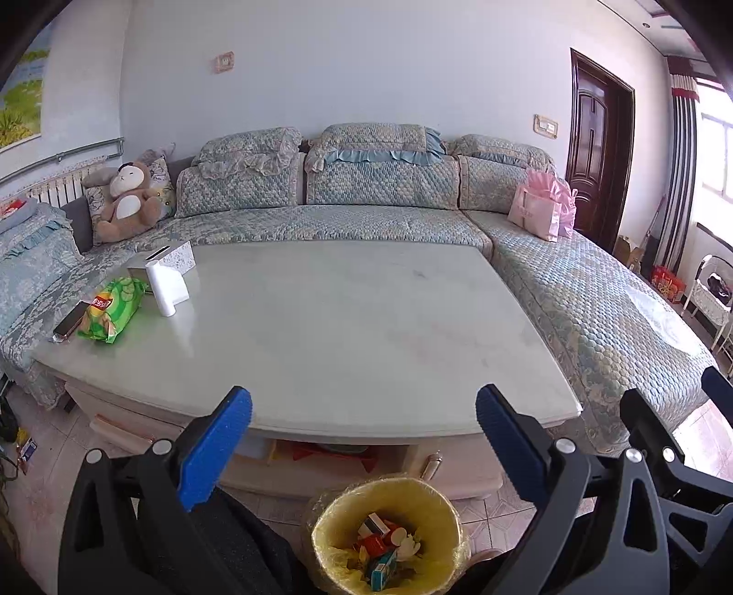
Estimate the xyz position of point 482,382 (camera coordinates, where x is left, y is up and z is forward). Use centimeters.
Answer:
(-19.7, -12.3, 42.5)

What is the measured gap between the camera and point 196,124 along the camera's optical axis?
1.622 m

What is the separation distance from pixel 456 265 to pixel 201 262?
80.6 centimetres

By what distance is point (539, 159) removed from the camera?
4.984 ft

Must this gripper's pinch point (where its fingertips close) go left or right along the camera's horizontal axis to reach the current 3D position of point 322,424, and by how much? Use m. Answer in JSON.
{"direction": "left", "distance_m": 0.056}

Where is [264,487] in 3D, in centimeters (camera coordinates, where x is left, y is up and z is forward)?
(25.5, -46.3, 58.8)

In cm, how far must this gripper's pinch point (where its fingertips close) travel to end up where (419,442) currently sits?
29.7

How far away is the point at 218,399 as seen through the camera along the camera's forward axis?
385mm

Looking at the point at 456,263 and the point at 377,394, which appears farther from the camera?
the point at 456,263

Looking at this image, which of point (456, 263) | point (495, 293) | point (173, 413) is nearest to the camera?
point (173, 413)

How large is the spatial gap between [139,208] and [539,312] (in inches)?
87.11

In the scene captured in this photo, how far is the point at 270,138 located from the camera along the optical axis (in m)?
1.544

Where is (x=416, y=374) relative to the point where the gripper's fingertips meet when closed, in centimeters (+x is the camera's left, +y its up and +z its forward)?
(-8.8, -7.3, 31.4)

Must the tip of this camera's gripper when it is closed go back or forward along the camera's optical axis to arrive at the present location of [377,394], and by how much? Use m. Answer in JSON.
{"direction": "forward", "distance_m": 0.279}

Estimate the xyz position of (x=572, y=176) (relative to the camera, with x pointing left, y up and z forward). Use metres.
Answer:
(-2.039, 1.279, 1.939)

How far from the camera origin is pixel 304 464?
24.19 inches

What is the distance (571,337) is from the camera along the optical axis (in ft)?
2.087

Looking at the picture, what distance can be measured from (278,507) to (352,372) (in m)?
0.533

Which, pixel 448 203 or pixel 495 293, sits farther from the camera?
pixel 448 203

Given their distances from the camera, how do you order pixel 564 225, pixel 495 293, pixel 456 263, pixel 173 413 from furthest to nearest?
pixel 564 225, pixel 456 263, pixel 495 293, pixel 173 413

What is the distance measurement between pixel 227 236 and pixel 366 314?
3.125 feet

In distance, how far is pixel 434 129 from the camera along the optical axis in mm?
1689

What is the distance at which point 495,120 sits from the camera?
1613 mm

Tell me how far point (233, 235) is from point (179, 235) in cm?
39.7

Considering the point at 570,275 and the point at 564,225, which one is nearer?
the point at 570,275

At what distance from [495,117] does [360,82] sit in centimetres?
103.7

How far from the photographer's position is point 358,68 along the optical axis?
1.463m
